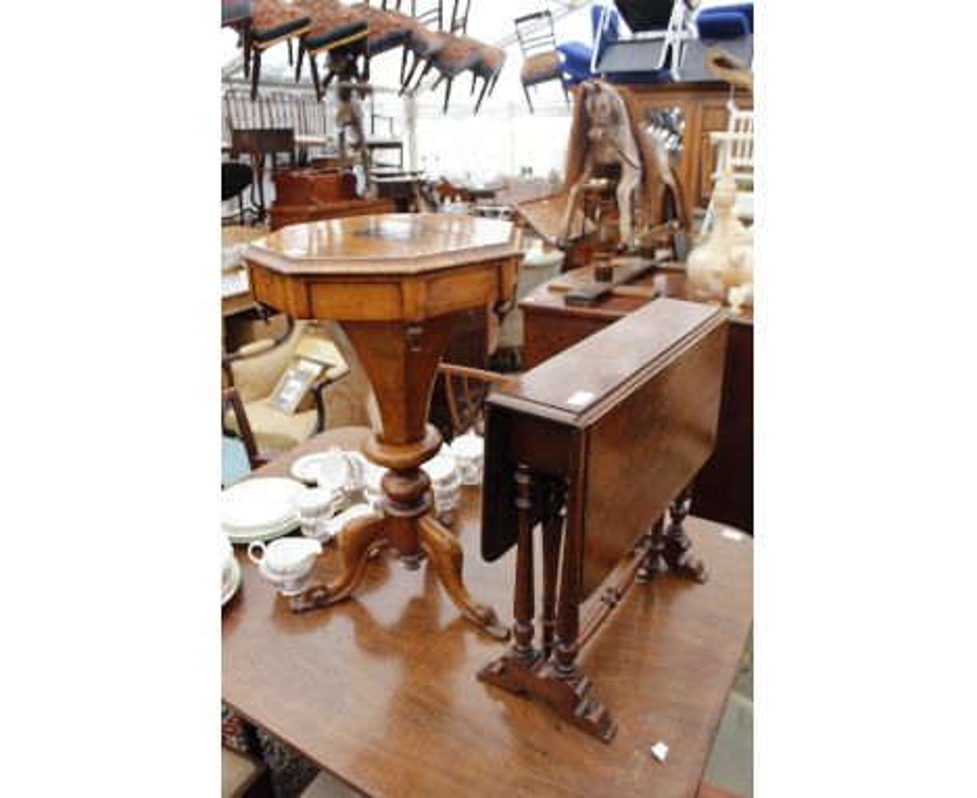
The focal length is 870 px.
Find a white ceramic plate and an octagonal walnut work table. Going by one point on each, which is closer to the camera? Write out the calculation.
White ceramic plate: at (257, 504), depth ≈ 220.2 cm
Octagonal walnut work table: at (395, 356), depth ≈ 168.3 cm
Compare the depths: 168.3 < 220.2
Answer: octagonal walnut work table
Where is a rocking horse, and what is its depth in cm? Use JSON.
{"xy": [625, 153], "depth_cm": 307.5}
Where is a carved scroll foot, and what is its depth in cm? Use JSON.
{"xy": [552, 692], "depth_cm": 163.5}
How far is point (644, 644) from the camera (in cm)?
181.9
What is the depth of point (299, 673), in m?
1.73
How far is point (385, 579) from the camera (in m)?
2.02
